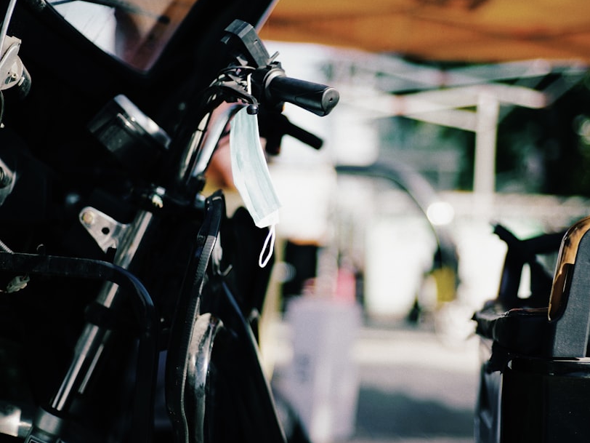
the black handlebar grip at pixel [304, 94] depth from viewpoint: 1143 millimeters.
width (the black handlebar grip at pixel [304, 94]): 37 millimeters.
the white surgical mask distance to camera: 1166 millimeters.
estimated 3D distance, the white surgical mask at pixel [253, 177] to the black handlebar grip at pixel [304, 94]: 133 millimeters.
